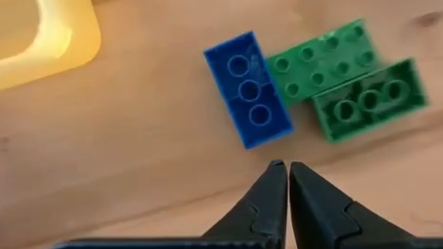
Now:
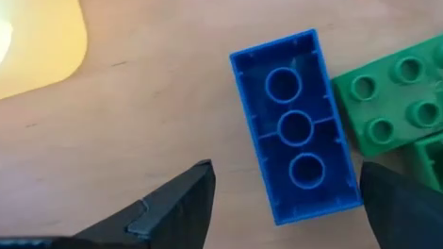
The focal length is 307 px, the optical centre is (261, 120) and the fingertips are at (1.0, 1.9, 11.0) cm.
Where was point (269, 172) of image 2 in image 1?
[237, 119]
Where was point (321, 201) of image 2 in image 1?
[271, 131]
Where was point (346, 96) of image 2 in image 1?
[272, 70]
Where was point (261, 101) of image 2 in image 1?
[226, 77]
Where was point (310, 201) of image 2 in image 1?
[264, 132]
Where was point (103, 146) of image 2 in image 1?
[115, 110]
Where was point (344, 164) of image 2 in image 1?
[281, 108]
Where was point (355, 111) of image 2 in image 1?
[277, 79]
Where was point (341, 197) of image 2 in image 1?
[283, 128]
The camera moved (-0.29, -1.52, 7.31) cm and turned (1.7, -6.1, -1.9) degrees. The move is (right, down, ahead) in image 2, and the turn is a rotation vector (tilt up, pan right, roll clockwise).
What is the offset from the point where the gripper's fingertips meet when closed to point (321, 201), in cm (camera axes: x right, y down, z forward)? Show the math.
Same point in image 1: (271, 131)
Lens distortion: small
Corrected for the turn = (271, 131) rotated by (-1.7, 6.1, 1.9) degrees = (303, 141)
Disparity in y = 141 - 201 = -60 px
Pixels from centre = 141 - 120 = 21 px
Depth = (focal length * move down - pixels from centre * move ahead) / disparity = (307 * (-1.52) - 21 * 7.31) / (-60) = (-466.64 - 153.51) / (-60) = -620.15 / (-60) = 10.3 cm
Right of the camera = (x - centre x) * depth / focal length = (321 - 261) * 10.3 / 307 = 2.0 cm
Down from the camera = (y - centre y) * depth / focal length = (201 - 120) * 10.3 / 307 = 2.7 cm
From the fingertips = (right, down, depth) - fingertips = (2.0, 2.7, 10.3) - (1.0, 1.9, 11.0) = (1.0, 0.8, -0.7) cm
Is that point where the fingertips would close? yes
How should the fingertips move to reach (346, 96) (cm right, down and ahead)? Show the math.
Same point in image 1: (272, 70)
Lens distortion: small
Corrected for the turn = (272, 70) rotated by (-1.7, 6.1, 1.9) degrees = (306, 80)
Disparity in x = 306 - 346 = -40 px
Pixels from centre = 306 - 261 = 45 px
Depth = (focal length * move right - pixels from centre * move ahead) / disparity = (307 * (-0.29) - 45 * 7.31) / (-40) = (-89.03 - 328.95) / (-40) = -417.98 / (-40) = 10.4 cm
Right of the camera = (x - centre x) * depth / focal length = (346 - 261) * 10.4 / 307 = 2.9 cm
Down from the camera = (y - centre y) * depth / focal length = (96 - 120) * 10.4 / 307 = -0.8 cm
From the fingertips = (right, down, depth) - fingertips = (2.9, -0.8, 10.4) - (1.0, 1.9, 11.0) = (1.9, -2.7, -0.6) cm
Is that point where the fingertips would close? no
